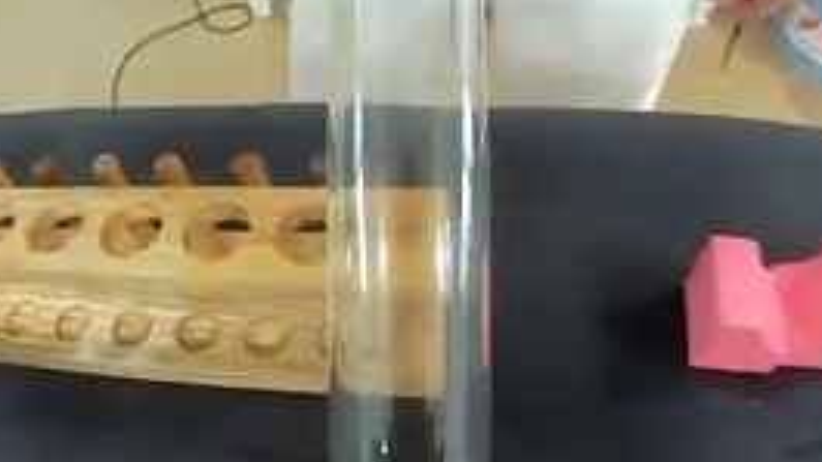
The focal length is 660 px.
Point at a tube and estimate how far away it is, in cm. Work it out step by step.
Pixel: (404, 110)
Edges: (333, 381), (488, 381)
Span in the image = 488 - 333 = 155 px
Physical span ~ 2.3 cm
Distance = focal length * physical span / span in the image = 660 * 2.3 / 155 = 9.8 cm
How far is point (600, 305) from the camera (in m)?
0.270
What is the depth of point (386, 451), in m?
0.091
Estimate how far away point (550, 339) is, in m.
0.262
